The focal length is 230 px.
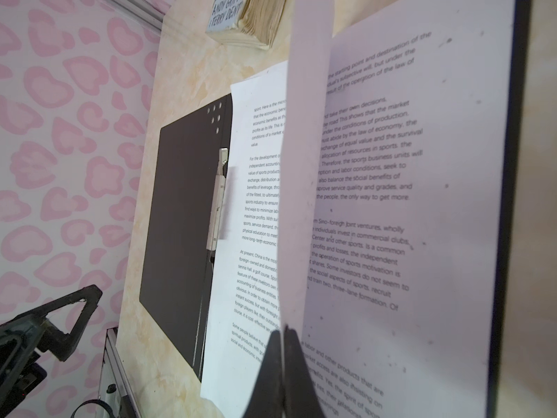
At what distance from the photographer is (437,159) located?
4.68 inches

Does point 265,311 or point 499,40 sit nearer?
point 499,40

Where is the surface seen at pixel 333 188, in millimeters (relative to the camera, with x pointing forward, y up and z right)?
(162, 13, 39)

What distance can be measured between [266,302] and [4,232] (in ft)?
1.95

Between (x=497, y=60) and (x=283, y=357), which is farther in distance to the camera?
(x=497, y=60)

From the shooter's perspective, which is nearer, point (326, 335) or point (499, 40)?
point (499, 40)

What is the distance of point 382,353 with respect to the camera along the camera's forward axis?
12.8cm

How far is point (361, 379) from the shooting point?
5.28 inches

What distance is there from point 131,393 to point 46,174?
1.454ft

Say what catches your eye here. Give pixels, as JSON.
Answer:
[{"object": "top sheet", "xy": [306, 181]}]

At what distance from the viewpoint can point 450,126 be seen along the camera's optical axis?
0.381ft

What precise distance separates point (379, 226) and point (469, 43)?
9.6 cm

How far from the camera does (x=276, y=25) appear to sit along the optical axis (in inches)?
8.92

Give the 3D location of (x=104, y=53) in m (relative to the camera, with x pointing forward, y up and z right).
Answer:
(0.537, 0.330, -0.392)

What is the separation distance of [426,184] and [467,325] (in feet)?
0.21

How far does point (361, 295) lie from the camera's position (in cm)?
14.0

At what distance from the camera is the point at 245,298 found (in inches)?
8.51

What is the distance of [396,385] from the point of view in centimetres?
12.2
